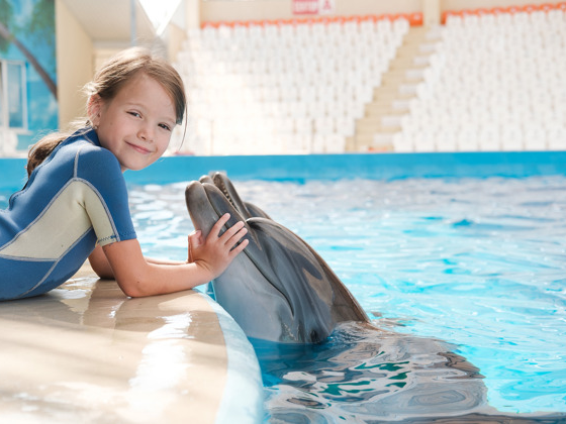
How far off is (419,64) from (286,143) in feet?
18.1

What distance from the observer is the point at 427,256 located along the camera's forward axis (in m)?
4.38

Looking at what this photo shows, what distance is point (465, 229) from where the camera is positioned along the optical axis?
5.47 metres

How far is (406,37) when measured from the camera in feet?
63.0

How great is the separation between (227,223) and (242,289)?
0.20 meters

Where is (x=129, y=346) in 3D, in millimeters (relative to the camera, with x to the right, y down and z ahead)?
(-317, 279, 1363)

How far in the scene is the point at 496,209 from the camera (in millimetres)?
6675

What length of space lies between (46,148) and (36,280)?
476mm

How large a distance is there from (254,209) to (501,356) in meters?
1.01

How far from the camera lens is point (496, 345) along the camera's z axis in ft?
8.01

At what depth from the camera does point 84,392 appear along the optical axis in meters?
1.08

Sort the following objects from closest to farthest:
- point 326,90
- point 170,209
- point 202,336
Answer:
point 202,336, point 170,209, point 326,90

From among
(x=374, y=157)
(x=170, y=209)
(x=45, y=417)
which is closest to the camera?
(x=45, y=417)

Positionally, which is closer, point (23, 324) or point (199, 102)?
point (23, 324)

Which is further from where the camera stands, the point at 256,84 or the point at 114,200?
the point at 256,84

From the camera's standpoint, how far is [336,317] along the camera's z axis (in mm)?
2038

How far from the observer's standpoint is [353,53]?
709 inches

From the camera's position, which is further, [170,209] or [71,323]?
[170,209]

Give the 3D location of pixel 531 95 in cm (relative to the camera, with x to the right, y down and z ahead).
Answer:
(566, -266, 1515)

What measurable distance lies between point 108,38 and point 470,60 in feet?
37.1

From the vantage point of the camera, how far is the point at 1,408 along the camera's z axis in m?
1.00

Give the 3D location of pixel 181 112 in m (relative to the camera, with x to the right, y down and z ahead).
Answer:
(-0.30, -0.30, 1.97)

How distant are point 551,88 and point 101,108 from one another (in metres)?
15.2
